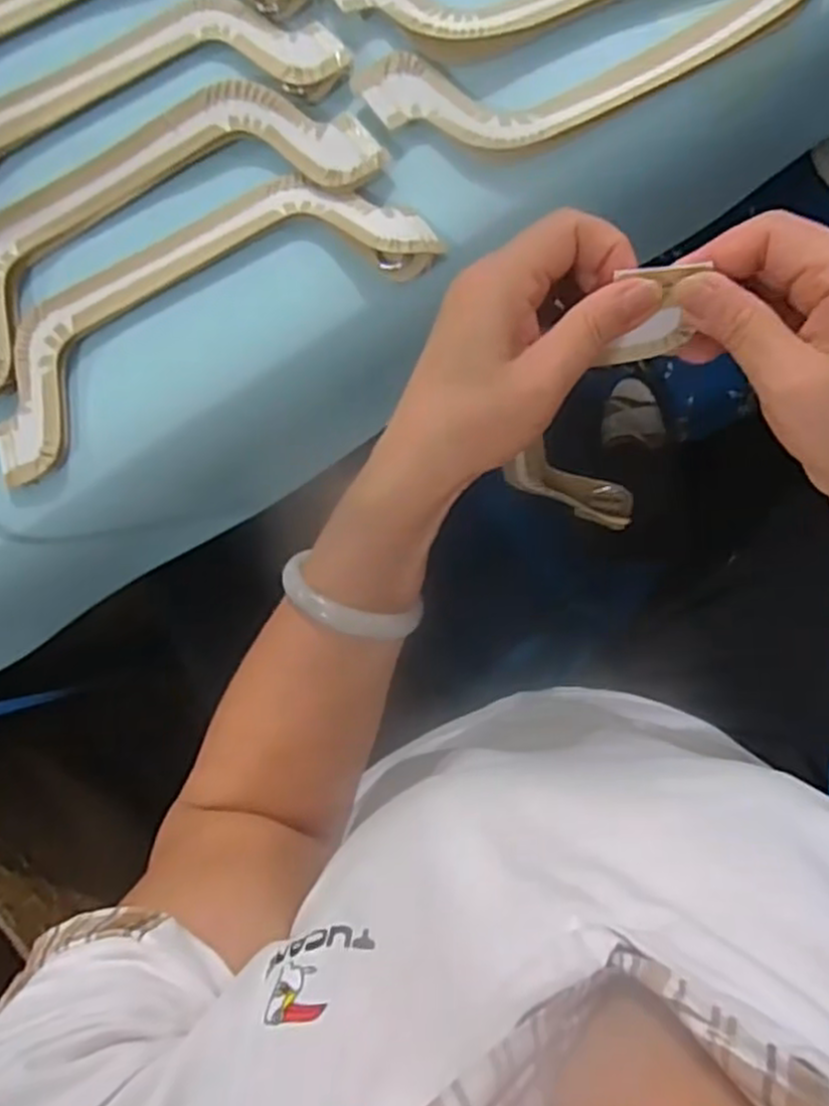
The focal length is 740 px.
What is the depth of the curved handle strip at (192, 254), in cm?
39.8
